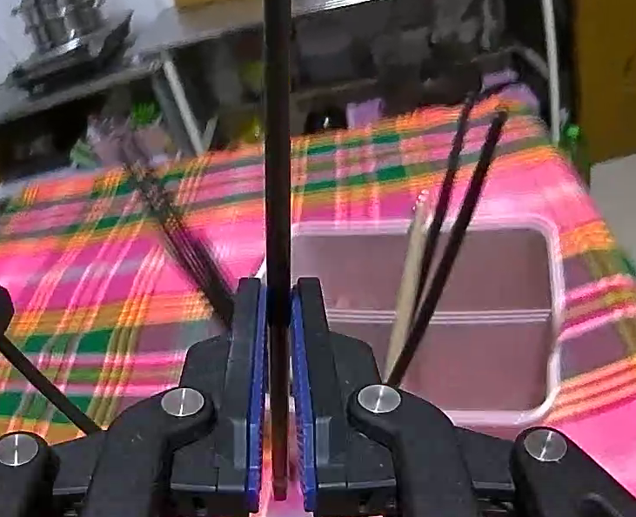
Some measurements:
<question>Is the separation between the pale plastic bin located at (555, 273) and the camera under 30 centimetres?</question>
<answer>yes</answer>
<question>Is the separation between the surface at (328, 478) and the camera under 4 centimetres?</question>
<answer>no</answer>
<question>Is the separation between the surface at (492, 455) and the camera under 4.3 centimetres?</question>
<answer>no</answer>
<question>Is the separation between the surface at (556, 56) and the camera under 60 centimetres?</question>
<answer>no</answer>
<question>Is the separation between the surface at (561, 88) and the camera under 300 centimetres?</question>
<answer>yes</answer>
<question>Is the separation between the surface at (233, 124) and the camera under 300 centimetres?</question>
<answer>yes</answer>
